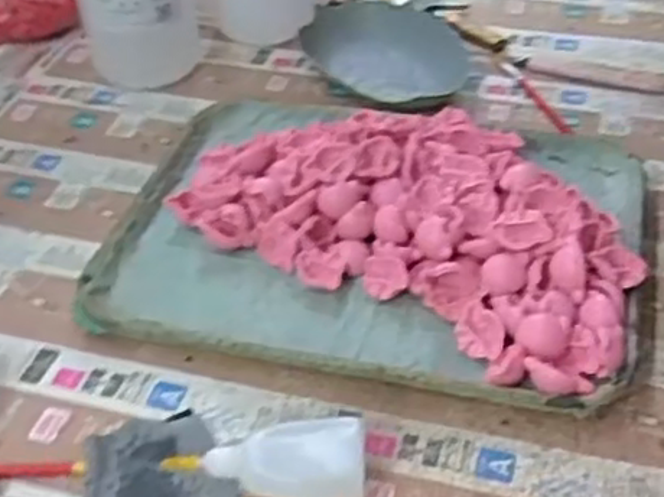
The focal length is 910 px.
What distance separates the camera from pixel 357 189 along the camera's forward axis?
1.962ft

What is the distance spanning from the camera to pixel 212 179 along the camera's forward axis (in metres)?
0.631

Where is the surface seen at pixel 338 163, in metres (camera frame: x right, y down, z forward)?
(0.004, -0.055, 0.599)

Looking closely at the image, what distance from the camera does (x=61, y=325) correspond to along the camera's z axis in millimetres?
573

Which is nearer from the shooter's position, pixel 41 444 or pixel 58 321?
pixel 41 444

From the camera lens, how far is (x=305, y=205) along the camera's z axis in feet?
1.965

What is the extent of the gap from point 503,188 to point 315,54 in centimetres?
25.7

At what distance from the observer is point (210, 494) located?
0.473m

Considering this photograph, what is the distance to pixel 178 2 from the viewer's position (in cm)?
75.1

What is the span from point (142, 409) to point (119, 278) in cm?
10.7

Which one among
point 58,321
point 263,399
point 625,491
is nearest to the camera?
point 625,491

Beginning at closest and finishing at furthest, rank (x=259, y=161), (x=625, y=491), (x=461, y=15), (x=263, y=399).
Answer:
(x=625, y=491) → (x=263, y=399) → (x=259, y=161) → (x=461, y=15)

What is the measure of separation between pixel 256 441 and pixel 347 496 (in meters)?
0.054

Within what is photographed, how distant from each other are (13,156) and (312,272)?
0.284 m

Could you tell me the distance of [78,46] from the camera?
825 millimetres

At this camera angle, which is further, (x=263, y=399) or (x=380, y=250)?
(x=380, y=250)

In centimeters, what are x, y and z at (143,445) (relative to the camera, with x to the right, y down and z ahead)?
(-10.1, 10.6, 48.8)

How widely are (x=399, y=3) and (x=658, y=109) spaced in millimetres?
256

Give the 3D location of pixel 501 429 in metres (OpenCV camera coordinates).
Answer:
(0.093, 0.099, 0.496)

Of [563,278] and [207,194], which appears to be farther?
[207,194]

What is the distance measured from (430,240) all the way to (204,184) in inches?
6.51

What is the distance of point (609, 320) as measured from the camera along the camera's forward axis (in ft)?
1.678

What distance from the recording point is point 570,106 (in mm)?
737
